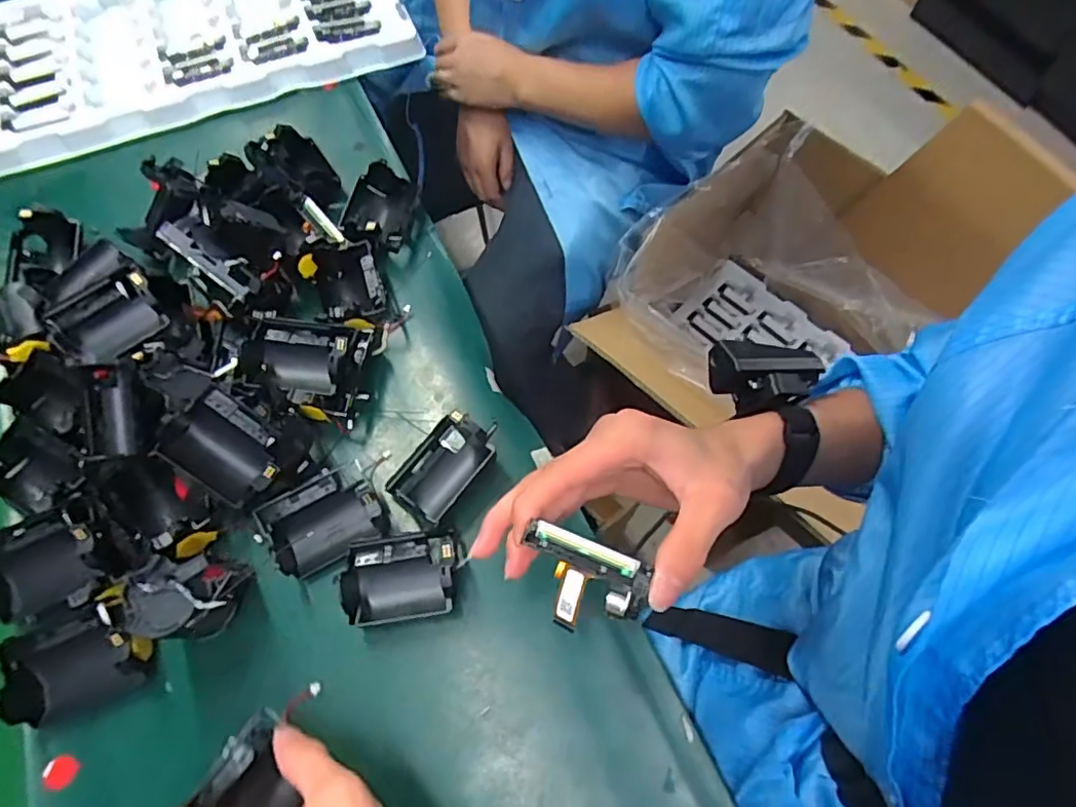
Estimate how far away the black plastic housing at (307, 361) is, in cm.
44.3
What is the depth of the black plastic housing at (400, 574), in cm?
38.0
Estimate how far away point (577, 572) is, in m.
0.287
